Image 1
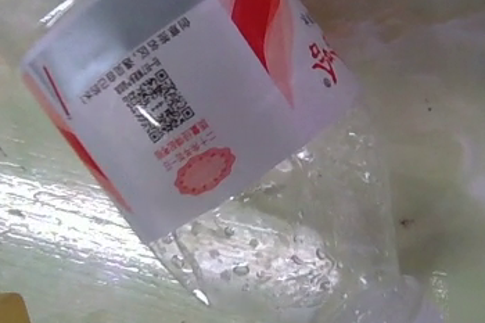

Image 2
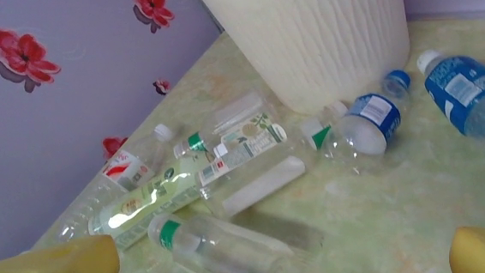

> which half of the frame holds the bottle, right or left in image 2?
Right.
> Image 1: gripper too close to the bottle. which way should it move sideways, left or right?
Right.
